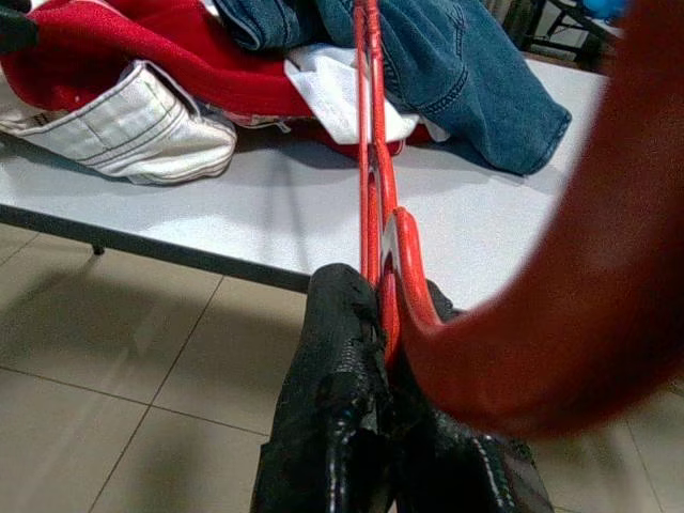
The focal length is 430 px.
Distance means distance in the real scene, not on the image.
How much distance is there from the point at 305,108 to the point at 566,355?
0.273 meters

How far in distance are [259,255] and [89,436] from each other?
0.789m

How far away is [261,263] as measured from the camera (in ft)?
0.751

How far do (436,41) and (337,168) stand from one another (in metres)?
0.114

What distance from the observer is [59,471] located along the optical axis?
75.8cm

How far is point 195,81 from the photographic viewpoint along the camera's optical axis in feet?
0.853

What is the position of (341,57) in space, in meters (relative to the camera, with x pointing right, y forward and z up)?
(-0.001, 0.289, 0.132)

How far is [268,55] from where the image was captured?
282 millimetres

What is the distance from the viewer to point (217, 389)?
885 millimetres

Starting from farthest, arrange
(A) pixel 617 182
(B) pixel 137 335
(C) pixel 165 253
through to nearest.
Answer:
(B) pixel 137 335 → (C) pixel 165 253 → (A) pixel 617 182

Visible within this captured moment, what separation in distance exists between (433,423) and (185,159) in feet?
0.802

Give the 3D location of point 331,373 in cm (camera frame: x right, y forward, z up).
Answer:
(-0.2, 6.3, -1.7)

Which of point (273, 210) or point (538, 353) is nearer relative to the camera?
point (538, 353)

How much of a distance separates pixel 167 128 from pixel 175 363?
0.772 metres

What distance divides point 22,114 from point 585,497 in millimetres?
1023

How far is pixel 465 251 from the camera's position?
259 millimetres

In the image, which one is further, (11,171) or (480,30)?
(480,30)

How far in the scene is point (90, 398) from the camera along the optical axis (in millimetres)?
848

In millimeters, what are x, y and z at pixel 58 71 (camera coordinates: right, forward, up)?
(-167, 252, 108)

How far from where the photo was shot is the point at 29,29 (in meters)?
0.226

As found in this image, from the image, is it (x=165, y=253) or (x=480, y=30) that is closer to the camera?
(x=165, y=253)

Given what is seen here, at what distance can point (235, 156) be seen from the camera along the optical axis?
30.2 centimetres

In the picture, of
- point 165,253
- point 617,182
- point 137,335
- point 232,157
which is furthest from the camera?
point 137,335
